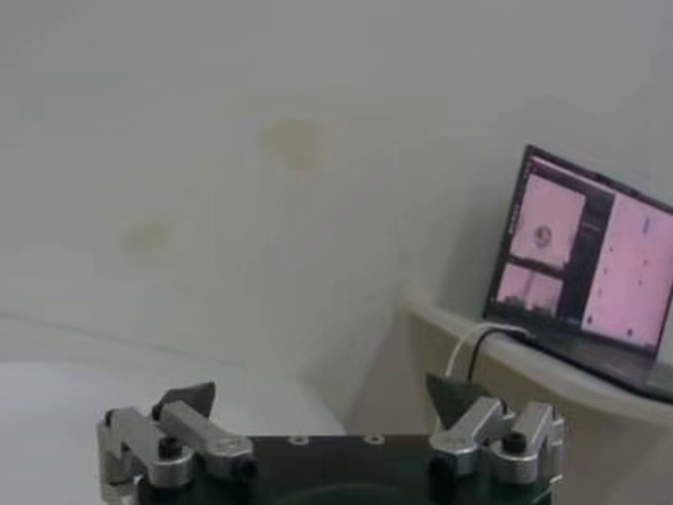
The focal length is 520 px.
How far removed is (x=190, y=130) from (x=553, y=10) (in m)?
0.581

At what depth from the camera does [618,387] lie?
1.786 ft

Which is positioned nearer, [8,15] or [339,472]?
[339,472]

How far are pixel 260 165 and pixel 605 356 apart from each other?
0.521 metres

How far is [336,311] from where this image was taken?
77.2cm

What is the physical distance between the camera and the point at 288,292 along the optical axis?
0.745 meters

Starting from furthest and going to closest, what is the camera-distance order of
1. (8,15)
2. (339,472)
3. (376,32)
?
1. (376,32)
2. (8,15)
3. (339,472)

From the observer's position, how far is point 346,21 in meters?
0.726

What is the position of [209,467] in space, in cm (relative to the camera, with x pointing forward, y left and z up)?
(14.5, 3.6, -6.1)

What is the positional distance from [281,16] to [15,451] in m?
0.592

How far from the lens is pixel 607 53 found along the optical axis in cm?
86.7

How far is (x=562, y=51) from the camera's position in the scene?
2.761 ft

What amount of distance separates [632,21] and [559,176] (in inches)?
12.01

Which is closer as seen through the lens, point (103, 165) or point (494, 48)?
point (103, 165)

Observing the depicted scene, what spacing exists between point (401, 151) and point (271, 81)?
0.697 feet

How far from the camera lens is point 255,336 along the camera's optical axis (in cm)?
73.5

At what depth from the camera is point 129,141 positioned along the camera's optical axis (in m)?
0.653

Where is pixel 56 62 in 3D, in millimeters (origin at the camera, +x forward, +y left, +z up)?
(619, 344, 233)

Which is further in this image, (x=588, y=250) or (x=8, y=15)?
(x=588, y=250)

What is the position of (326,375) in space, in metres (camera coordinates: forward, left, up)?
(0.779, 0.016, -0.185)

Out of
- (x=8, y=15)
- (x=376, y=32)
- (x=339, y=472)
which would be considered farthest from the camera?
(x=376, y=32)

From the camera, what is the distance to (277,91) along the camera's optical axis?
70.7 centimetres

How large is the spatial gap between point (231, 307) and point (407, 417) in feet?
1.106
